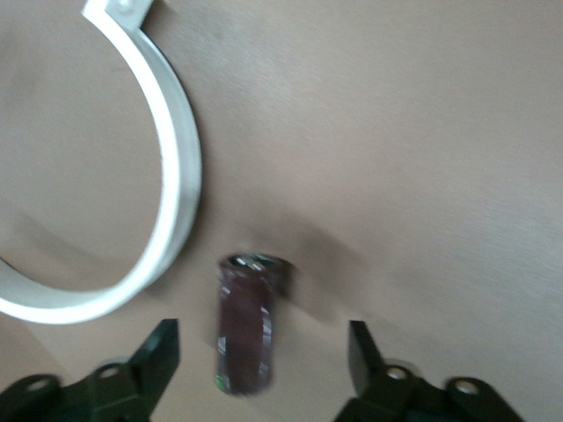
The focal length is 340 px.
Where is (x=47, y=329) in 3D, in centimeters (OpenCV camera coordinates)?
(-14.3, 7.0, 20.5)

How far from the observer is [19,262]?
0.654 feet

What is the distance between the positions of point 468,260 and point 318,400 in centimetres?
10.7

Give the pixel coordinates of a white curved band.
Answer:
[171, 189]

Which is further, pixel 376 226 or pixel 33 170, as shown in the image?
pixel 33 170

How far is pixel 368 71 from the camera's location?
0.149 metres

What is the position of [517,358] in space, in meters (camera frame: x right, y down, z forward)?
(0.111, 0.069, 0.161)

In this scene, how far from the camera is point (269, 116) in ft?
0.524

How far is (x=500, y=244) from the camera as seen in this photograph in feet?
0.502

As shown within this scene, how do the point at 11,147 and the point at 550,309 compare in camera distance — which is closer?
the point at 550,309

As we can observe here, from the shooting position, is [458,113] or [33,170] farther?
[33,170]

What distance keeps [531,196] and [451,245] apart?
39 mm

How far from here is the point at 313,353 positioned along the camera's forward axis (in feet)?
0.585

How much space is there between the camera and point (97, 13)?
5.60 inches

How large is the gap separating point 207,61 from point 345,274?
12.2cm

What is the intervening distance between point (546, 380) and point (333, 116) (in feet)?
0.526

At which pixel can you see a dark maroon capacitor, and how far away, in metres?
[246,325], 0.157 metres

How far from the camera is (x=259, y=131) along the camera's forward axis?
16.2 centimetres

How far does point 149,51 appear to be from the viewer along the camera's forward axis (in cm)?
15.3
